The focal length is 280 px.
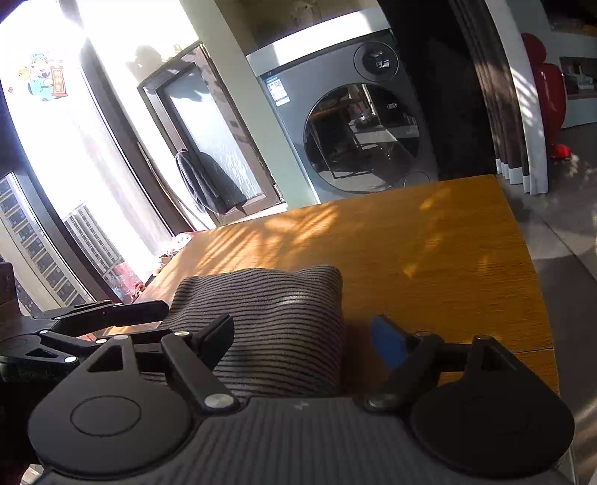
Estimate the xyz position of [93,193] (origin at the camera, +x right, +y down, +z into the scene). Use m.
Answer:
(-1.037, -0.305, 1.081)

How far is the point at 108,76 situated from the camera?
1.035 m

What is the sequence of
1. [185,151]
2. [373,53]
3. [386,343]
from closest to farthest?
1. [386,343]
2. [373,53]
3. [185,151]

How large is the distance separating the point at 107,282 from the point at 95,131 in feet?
2.815

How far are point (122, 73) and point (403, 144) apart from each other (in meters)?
1.508

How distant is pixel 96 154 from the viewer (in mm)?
1119

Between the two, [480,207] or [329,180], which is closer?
[480,207]

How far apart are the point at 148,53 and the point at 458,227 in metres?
1.548

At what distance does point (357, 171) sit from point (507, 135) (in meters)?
0.734

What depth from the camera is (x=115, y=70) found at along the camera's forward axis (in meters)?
1.017

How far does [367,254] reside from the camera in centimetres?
28.5

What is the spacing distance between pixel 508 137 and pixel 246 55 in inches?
47.88

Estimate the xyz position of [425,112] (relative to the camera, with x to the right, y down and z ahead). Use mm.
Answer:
(546, -624, 1022)

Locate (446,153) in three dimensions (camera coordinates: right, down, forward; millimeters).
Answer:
(678, -472, 1115)

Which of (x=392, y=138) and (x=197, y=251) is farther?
(x=392, y=138)

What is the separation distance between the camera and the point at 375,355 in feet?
0.610

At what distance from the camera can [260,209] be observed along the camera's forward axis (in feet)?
4.800

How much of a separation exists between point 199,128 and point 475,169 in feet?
4.625

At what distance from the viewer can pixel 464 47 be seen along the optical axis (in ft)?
2.635

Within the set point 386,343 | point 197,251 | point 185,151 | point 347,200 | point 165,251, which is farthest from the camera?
point 165,251

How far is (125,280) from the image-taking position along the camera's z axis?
116.5 centimetres

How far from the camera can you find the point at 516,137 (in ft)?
2.717

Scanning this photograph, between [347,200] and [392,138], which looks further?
[392,138]
